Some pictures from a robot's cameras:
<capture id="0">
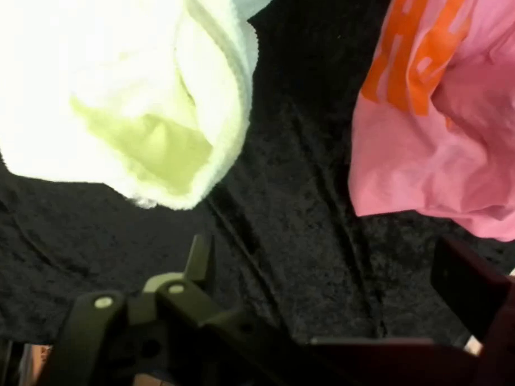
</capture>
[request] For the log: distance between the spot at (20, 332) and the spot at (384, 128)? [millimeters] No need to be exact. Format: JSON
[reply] {"result_mm": 458}
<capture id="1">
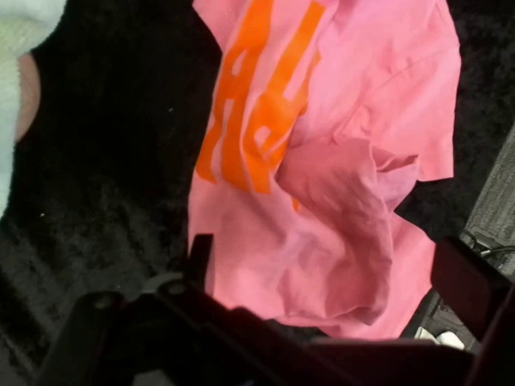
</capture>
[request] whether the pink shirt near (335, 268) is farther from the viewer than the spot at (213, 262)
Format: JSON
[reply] {"result": true}
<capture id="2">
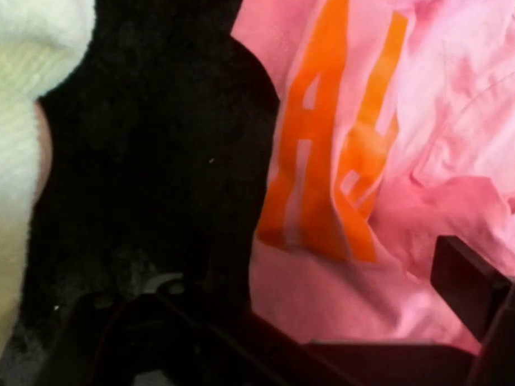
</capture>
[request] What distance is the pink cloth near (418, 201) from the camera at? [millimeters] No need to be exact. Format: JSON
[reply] {"result_mm": 175}
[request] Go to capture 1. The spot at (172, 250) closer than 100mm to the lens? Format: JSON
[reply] {"result": false}
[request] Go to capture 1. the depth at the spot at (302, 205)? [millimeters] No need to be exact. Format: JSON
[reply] {"result_mm": 220}
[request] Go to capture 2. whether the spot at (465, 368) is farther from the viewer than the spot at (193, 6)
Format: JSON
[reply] {"result": false}
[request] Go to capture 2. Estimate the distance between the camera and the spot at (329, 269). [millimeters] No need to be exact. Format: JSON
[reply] {"result_mm": 157}
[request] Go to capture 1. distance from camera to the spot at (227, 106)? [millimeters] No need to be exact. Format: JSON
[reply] {"result_mm": 208}
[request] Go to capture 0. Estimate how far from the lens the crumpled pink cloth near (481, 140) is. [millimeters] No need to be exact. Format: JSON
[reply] {"result_mm": 276}
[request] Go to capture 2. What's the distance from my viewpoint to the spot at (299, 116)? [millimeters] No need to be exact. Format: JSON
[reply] {"result_mm": 161}
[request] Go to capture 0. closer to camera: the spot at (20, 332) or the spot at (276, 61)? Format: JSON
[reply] {"result": "spot at (276, 61)"}
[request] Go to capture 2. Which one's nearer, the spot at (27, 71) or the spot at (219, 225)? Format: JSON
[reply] {"result": "spot at (27, 71)"}
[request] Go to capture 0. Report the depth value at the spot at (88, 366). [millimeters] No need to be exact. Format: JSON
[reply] {"result_mm": 84}
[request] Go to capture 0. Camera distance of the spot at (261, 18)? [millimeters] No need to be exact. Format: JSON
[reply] {"result_mm": 307}
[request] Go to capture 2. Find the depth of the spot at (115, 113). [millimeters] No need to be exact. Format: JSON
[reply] {"result_mm": 198}
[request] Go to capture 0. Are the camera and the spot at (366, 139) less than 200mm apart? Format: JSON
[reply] {"result": false}
